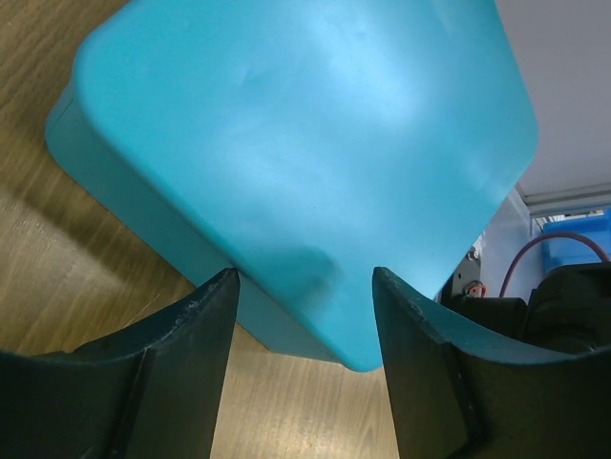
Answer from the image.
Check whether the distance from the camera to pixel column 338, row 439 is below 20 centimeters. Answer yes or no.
No
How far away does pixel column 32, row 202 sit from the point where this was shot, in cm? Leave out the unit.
15.0
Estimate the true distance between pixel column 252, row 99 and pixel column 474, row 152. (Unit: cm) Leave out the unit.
13.4
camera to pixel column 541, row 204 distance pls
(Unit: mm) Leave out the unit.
645
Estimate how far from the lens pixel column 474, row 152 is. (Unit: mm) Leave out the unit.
208
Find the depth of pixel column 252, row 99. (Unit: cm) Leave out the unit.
13.8
